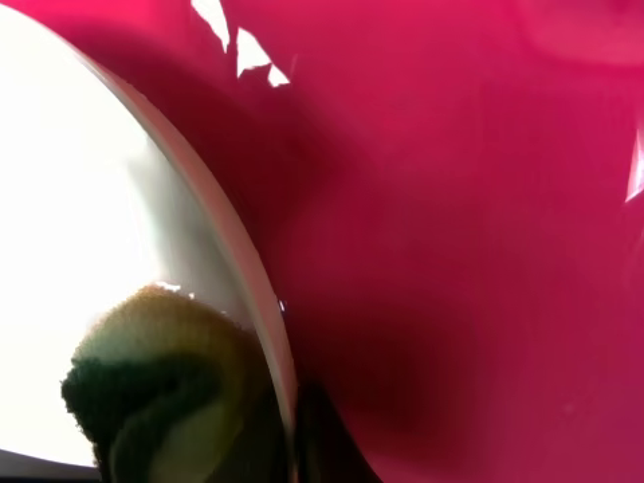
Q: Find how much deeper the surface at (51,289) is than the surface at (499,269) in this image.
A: Close to 47 millimetres.
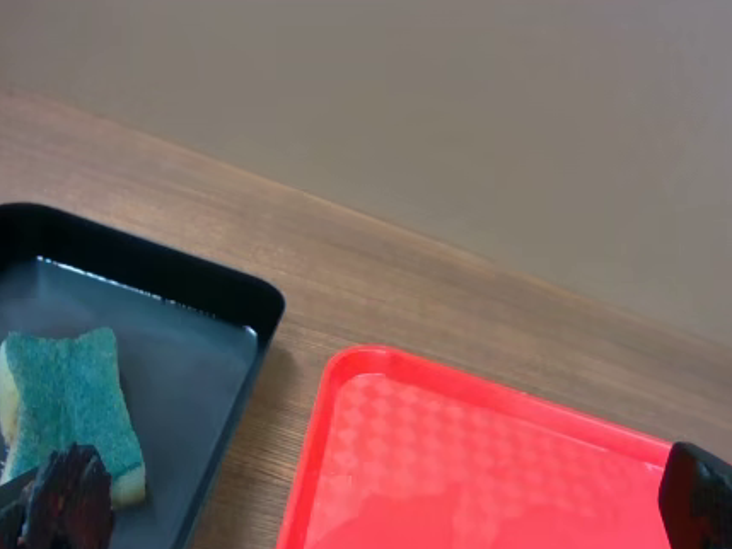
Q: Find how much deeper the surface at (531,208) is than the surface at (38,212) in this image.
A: Close to 238 millimetres.
